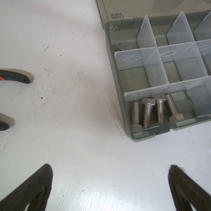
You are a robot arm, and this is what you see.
**Question:** Which sits further from the lens, the organizer case located at <142, 136> or pixel <172, 75>?
**Answer:** Between pixel <172, 75> and the organizer case located at <142, 136>, the more distant from the lens is pixel <172, 75>.

**Question:** How far is pixel <89, 163> from me, looking through this camera in cm?
**Answer:** Pixel <89, 163> lies at roughly 20.2 centimetres from the camera.

**Question:** Say which is more distant from the camera: pixel <172, 10> or pixel <10, 121>.
**Answer:** Between pixel <172, 10> and pixel <10, 121>, the object deeper in the scene is pixel <172, 10>.

**Question:** Checking: how far is pixel <203, 128> from my camera right now in cm?
**Answer:** The camera depth at pixel <203, 128> is 22.5 centimetres.

**Question:** Distance between pixel <10, 121> and the organizer case located at <142, 136> please
Answer in cm.
**Answer:** The distance separating pixel <10, 121> and the organizer case located at <142, 136> is roughly 22.3 centimetres.

**Question:** So how far away from us is pixel <90, 179> in this picture in cm?
**Answer:** Seen from the camera, pixel <90, 179> lies at a depth of 19.7 centimetres.

**Question:** How far off is pixel <3, 142> from whoever took this picture in cm?
**Answer:** The camera is separated from pixel <3, 142> by 20.3 centimetres.

